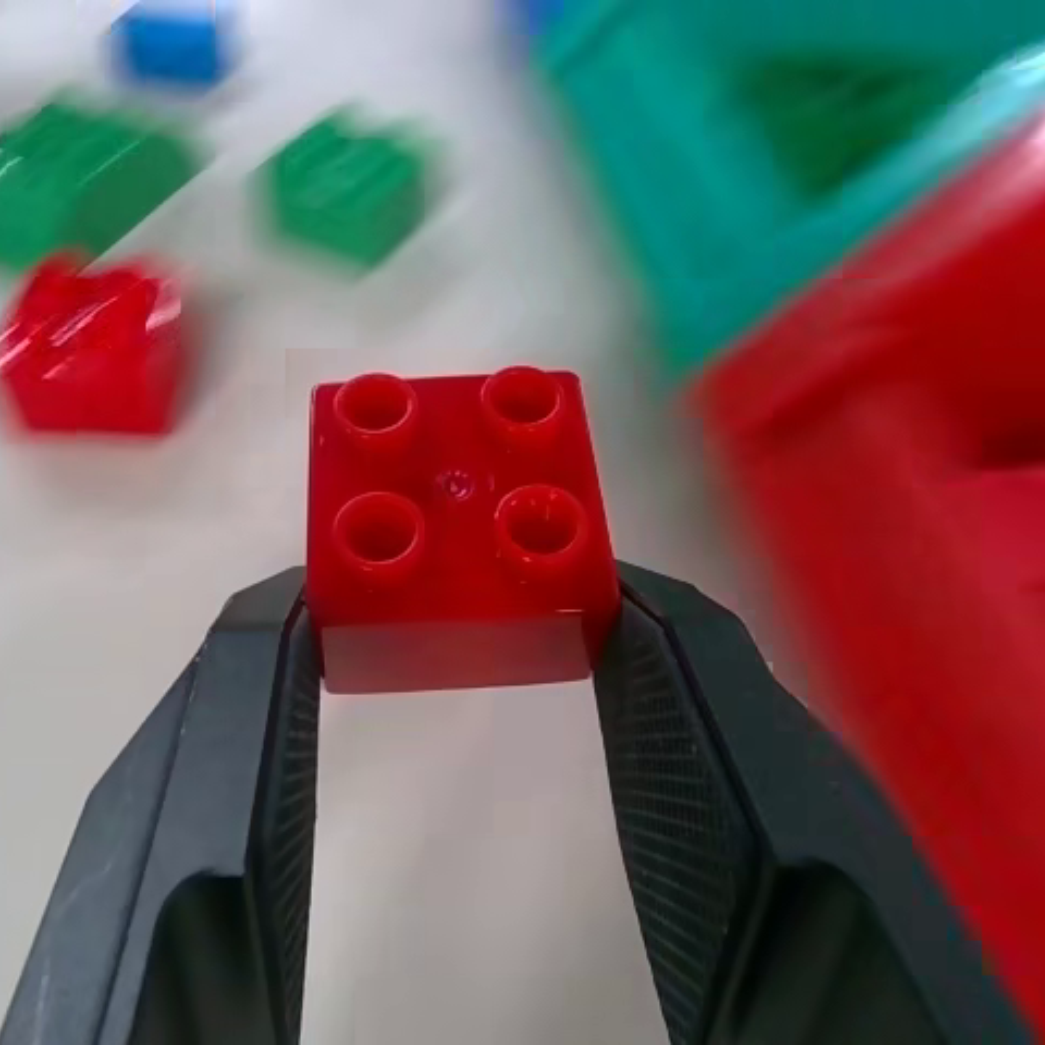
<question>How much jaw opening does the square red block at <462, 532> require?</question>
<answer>Roughly 3.1 cm.</answer>
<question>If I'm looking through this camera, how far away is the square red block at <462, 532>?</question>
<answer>Roughly 8.9 cm.</answer>
